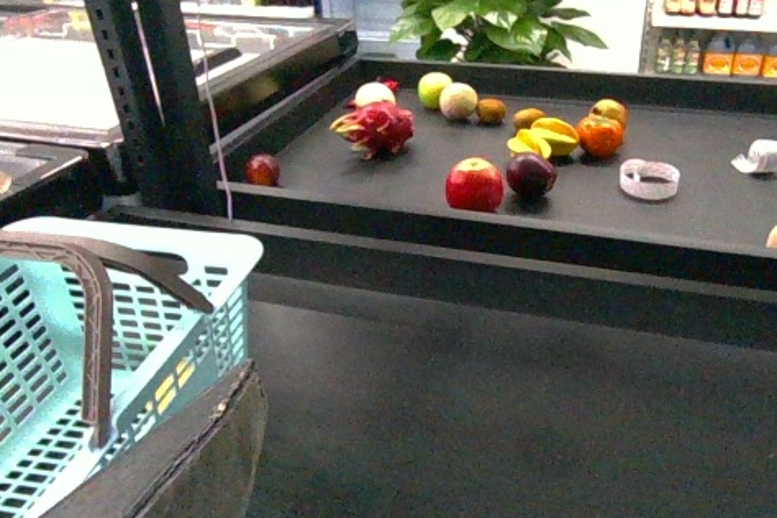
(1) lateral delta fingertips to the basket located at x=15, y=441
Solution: Left 4.7 centimetres.
